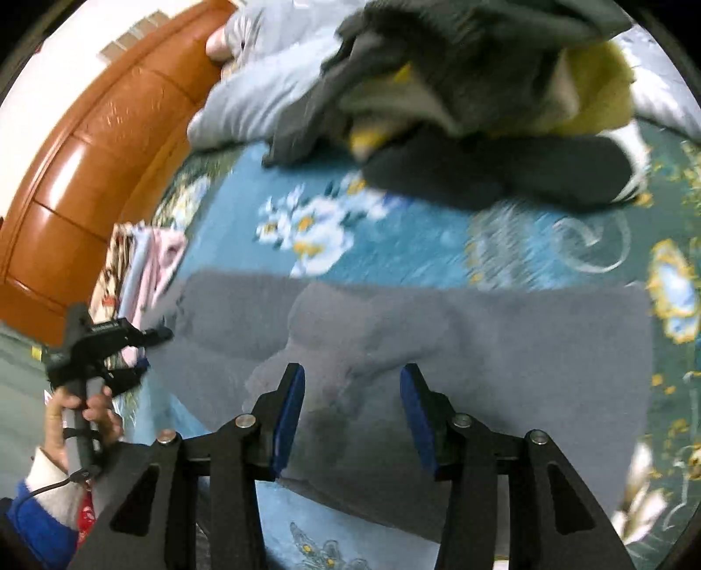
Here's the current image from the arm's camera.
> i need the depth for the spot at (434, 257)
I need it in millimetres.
208mm
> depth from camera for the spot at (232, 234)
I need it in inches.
15.0in
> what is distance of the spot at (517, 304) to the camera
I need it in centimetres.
15.9cm
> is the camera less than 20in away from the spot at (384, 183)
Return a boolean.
True
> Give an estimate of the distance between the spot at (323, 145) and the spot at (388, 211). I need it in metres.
0.193m
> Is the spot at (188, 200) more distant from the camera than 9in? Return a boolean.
True
